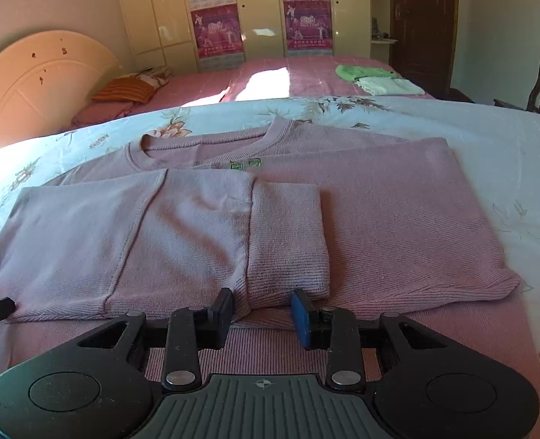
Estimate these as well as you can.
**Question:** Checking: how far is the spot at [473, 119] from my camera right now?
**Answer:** About 32.2 cm

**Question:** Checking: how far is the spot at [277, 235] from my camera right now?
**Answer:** About 18.8 cm

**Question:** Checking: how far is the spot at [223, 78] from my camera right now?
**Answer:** About 157.0 cm

